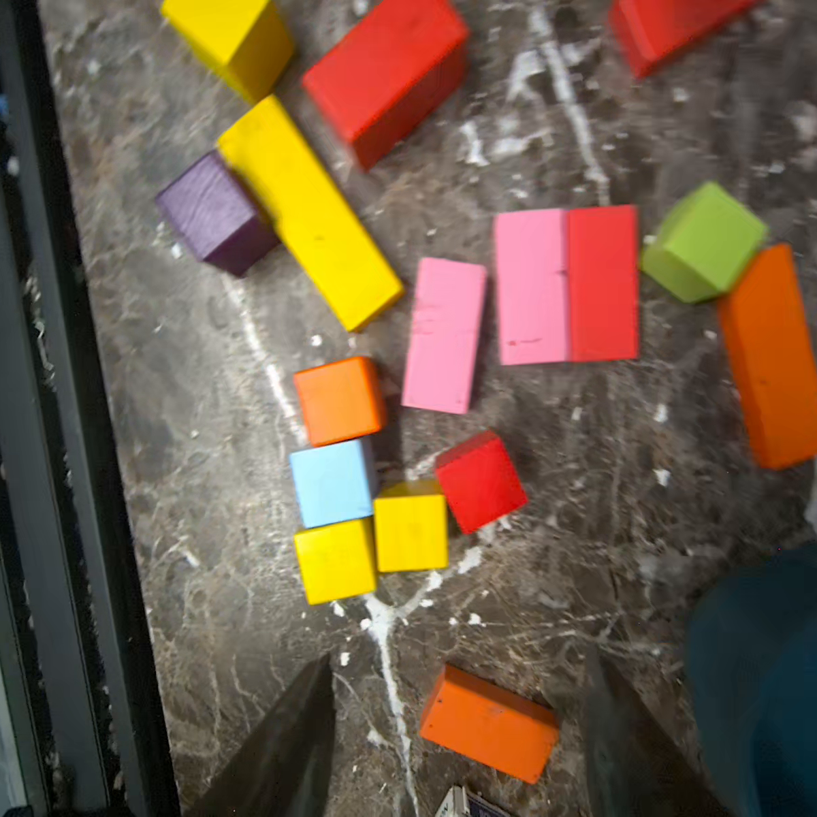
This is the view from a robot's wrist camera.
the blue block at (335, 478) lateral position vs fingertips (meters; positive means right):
-0.048
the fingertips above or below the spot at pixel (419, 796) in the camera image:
above
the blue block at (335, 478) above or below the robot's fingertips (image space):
above
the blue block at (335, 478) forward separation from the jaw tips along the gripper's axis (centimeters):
9.4
